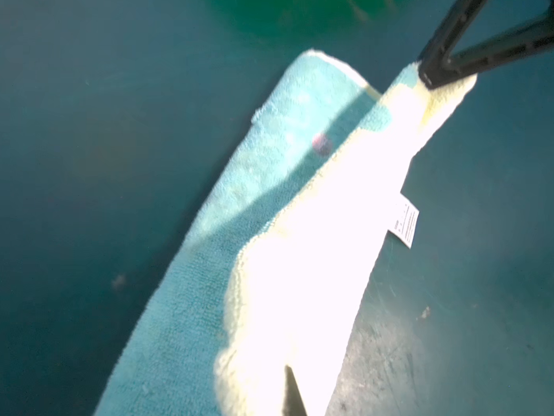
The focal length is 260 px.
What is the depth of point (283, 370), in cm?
8.8
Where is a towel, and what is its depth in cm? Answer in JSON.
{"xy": [194, 340], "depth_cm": 13.2}
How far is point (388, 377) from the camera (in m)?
0.156
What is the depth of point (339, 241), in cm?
13.9
